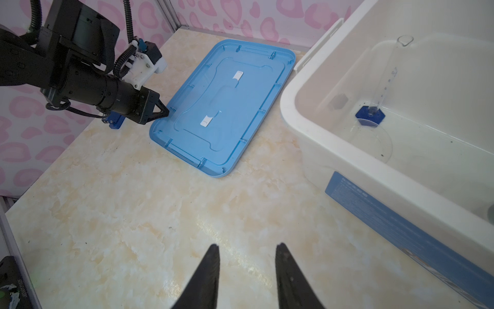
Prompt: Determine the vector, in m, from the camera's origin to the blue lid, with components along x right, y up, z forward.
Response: [-0.059, 0.110, 0.408]

